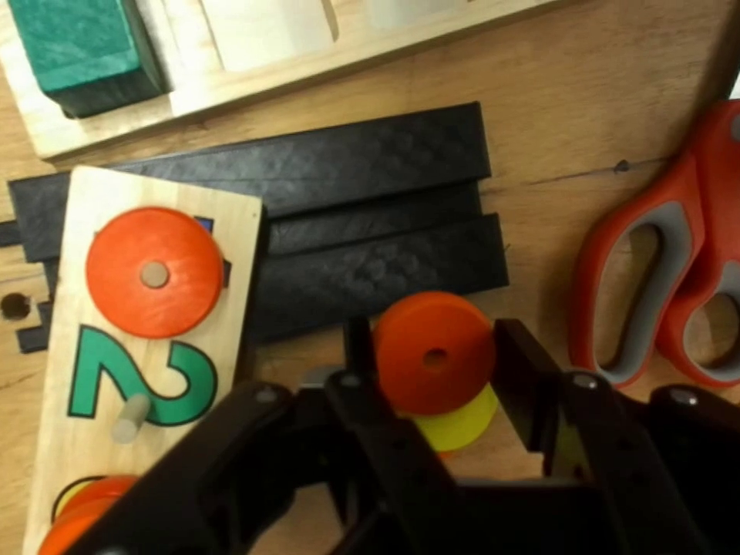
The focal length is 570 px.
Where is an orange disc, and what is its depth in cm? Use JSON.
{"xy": [434, 327], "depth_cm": 15.8}
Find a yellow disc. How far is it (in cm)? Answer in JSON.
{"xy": [458, 429], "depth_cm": 17.7}
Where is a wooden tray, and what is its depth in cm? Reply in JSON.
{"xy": [277, 73], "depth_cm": 18.2}
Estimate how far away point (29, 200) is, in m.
0.171
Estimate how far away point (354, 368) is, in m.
0.134
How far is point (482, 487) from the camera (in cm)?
9.5
